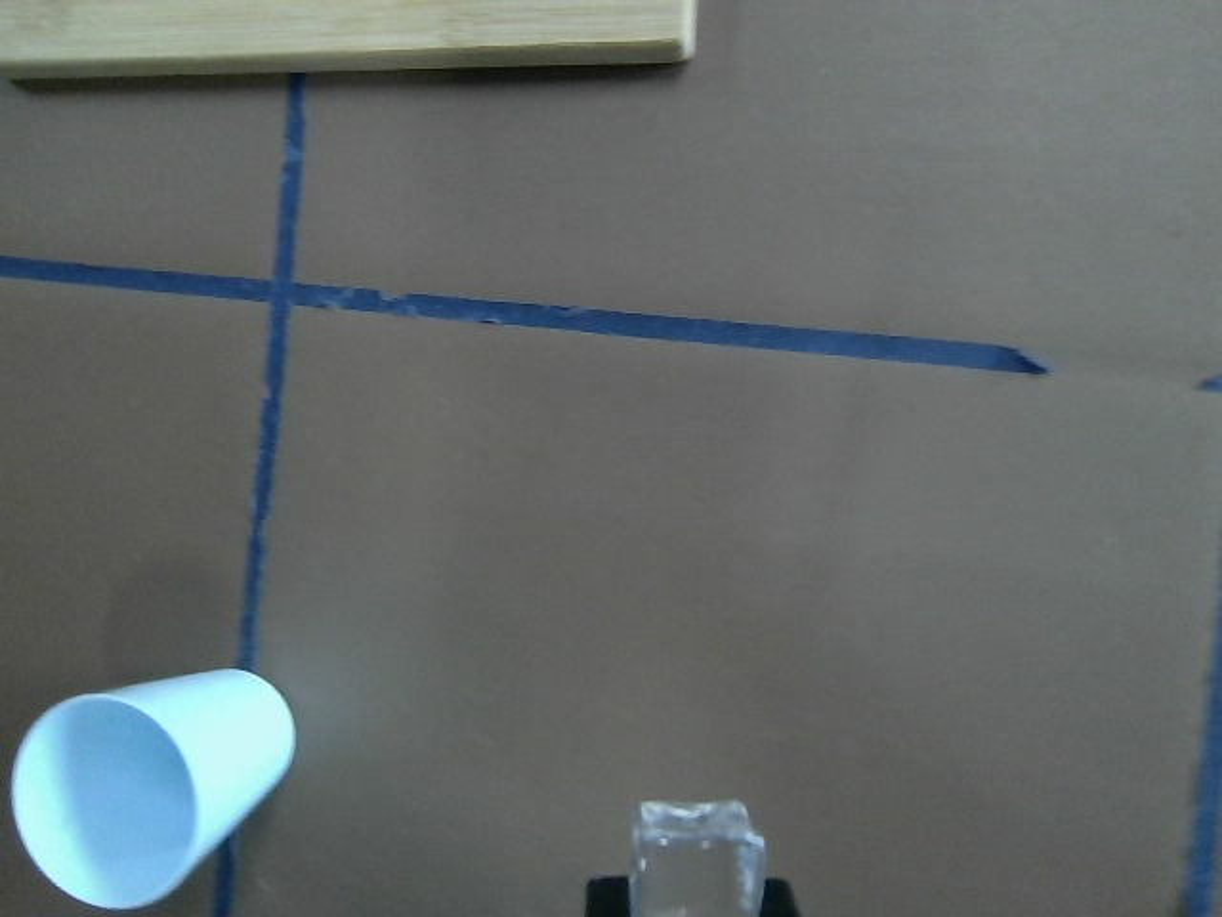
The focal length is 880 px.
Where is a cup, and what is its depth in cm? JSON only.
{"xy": [134, 778], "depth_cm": 37.3}
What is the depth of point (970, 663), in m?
0.343
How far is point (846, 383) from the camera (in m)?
0.350
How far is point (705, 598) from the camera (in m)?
0.361
